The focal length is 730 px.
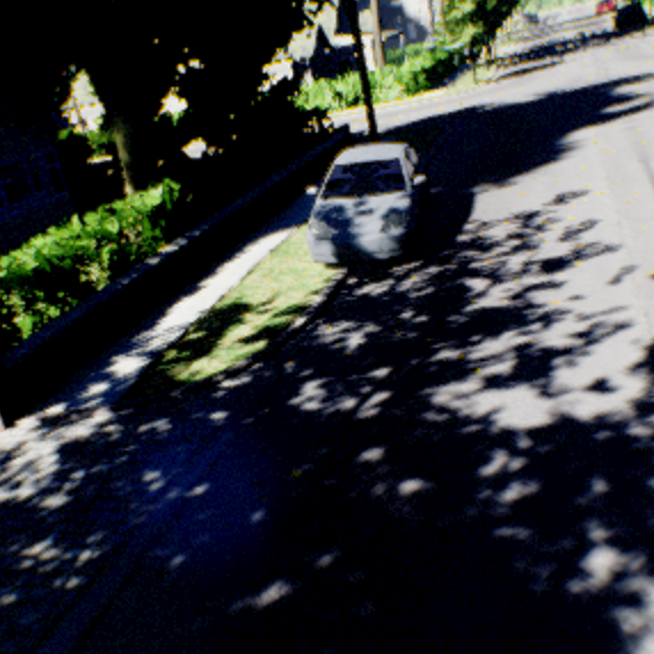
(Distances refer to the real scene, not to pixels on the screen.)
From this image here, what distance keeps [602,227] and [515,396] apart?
589cm

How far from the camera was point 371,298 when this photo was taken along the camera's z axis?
11.5m

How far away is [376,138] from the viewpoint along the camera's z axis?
17607 mm

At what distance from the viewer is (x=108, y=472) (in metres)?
7.77

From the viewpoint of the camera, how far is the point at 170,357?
10490 millimetres

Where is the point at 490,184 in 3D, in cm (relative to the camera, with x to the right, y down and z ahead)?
(371, -327, 1720)

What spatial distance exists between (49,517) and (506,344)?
5.50 m

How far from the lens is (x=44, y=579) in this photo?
620cm

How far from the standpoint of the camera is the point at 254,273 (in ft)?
45.3

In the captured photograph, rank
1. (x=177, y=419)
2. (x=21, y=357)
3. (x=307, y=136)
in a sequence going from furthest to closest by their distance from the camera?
(x=307, y=136) → (x=21, y=357) → (x=177, y=419)

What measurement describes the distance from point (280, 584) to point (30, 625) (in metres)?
2.04

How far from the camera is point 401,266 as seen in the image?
12.7m

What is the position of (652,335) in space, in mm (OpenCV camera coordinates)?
(3612, 104, 8404)

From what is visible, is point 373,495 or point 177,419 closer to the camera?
point 373,495

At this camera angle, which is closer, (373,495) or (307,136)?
(373,495)

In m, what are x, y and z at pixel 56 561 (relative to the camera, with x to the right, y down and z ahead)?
(-2.46, 2.12, 6.43)

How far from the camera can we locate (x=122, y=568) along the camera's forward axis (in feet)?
20.2

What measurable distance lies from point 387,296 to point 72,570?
21.7 feet

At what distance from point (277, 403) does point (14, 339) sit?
14.3 ft

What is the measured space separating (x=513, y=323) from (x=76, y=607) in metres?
6.17

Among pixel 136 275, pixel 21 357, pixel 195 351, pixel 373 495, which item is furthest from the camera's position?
pixel 136 275

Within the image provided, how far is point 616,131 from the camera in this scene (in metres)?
19.9

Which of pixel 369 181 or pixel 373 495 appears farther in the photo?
pixel 369 181
